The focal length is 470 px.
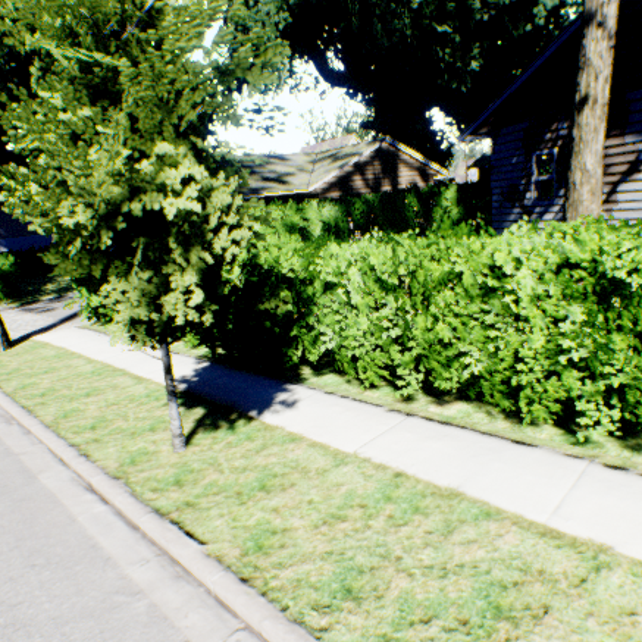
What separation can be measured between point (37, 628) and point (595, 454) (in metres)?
5.21

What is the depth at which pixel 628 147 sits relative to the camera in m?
12.1

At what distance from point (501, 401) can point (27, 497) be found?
5.80 meters

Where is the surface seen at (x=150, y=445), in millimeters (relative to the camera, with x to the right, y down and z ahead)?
(-2247, 1699, 6282)

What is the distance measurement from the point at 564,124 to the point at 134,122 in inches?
527

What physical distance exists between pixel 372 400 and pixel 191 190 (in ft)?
12.8

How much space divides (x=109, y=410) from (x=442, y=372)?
17.8ft

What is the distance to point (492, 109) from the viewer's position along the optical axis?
15997mm

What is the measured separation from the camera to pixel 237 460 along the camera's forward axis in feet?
18.1

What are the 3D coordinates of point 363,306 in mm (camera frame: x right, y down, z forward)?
(645, -173, 6893)

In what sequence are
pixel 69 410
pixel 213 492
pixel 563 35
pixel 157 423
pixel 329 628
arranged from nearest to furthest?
pixel 329 628 < pixel 213 492 < pixel 157 423 < pixel 69 410 < pixel 563 35

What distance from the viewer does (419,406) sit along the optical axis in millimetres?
6462

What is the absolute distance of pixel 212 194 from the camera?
13.4 ft

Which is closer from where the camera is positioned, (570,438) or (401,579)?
(401,579)

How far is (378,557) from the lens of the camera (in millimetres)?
3577

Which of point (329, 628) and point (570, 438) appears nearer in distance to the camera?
point (329, 628)

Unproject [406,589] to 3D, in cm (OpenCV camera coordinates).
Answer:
(63, 198, 321)

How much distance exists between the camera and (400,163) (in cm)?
2873

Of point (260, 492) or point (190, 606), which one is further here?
point (260, 492)

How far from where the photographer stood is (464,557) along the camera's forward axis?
11.2ft

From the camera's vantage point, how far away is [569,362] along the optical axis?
4.92 metres

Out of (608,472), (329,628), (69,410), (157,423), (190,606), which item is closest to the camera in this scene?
(329,628)

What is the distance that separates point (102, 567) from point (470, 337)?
180 inches
